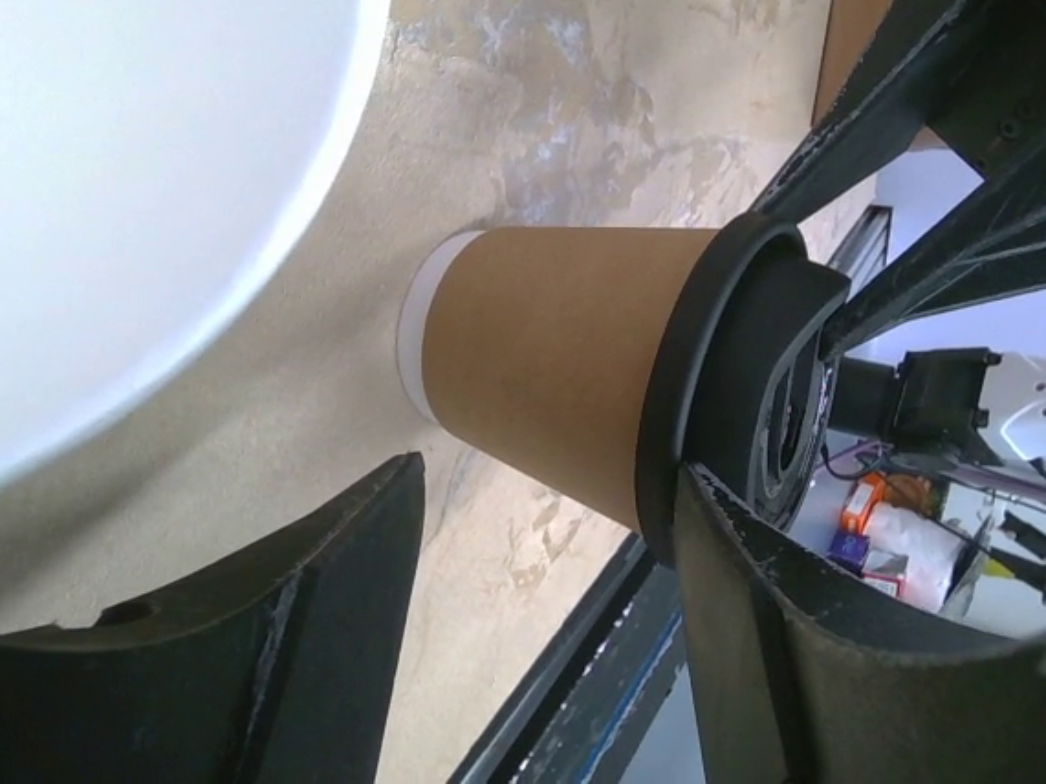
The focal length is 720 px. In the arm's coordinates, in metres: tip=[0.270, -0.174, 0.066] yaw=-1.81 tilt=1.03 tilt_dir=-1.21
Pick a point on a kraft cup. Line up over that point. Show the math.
Kraft cup: at (530, 326)
Going straight down, the gripper lands at: (337, 394)
Offset right in the picture: about 0.024 m
Offset up in the picture: about 0.020 m
Picture right, in the arm's axes = (cos(yaw), sin(yaw)) = (cos(-1.81), sin(-1.81)) = (-0.237, -0.972)
Picture up, in the arm's axes = (-sin(yaw), cos(yaw)) = (0.972, -0.237)
Move = offset right * picture right + offset up * picture up = 0.024 * (-0.237, -0.972) + 0.020 * (0.972, -0.237) = (0.014, -0.028) m
Target = tip + move = (0.270, -0.174) + (0.014, -0.028) = (0.284, -0.202) m
Length of the move = sqrt(0.014^2 + (-0.028)^2) = 0.031 m
Already lined up (within 0.02 m)? 0.031 >= 0.02, so no
